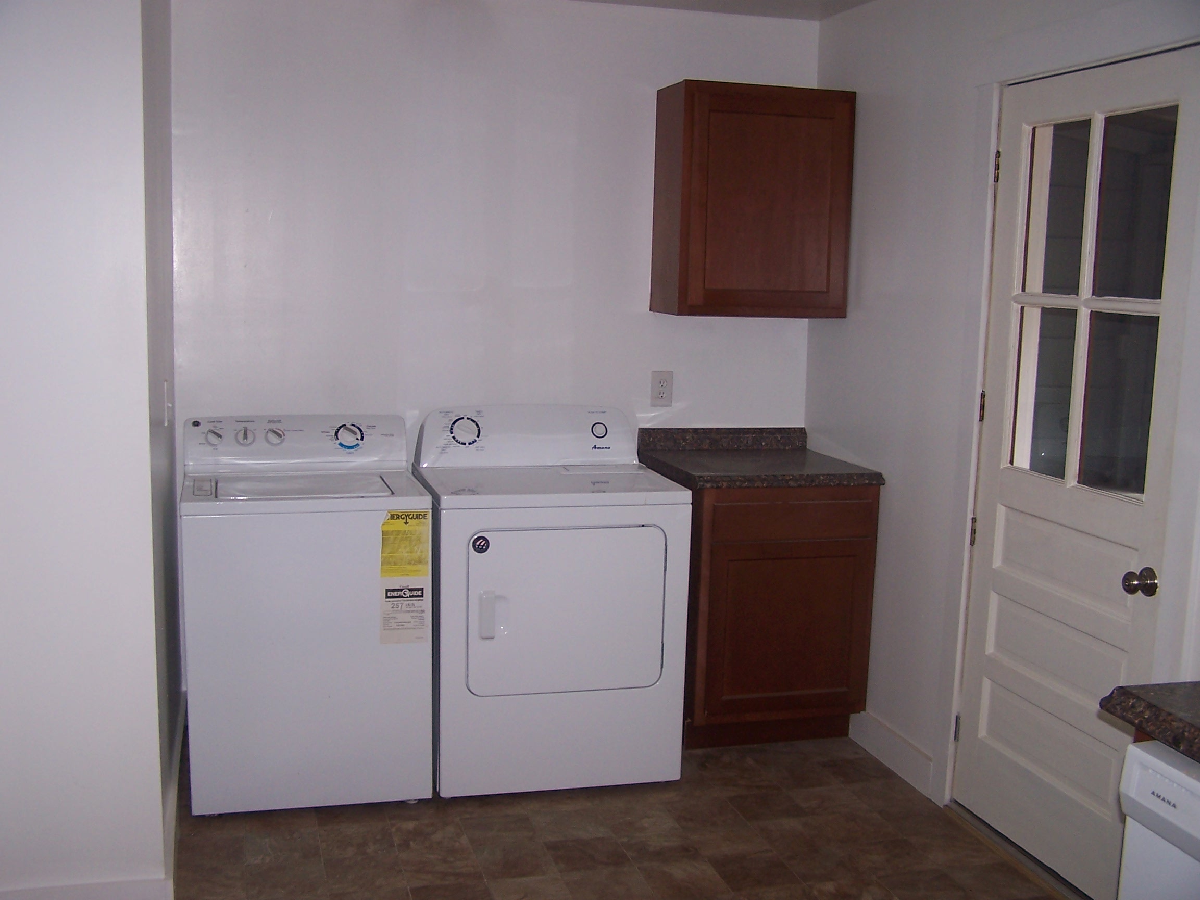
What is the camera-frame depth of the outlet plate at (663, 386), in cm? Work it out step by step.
Edge pixels: (662, 370), (661, 406)
Actual size across the line of sight ~ 12.7 cm
Apparent size = sqrt((662 - 661)**2 + (406 - 370)**2) = 36 px
Focal length ~ 1320 px
Depth = focal length * actual size / apparent size = 1320 * 12.7 / 36 = 465.7 cm
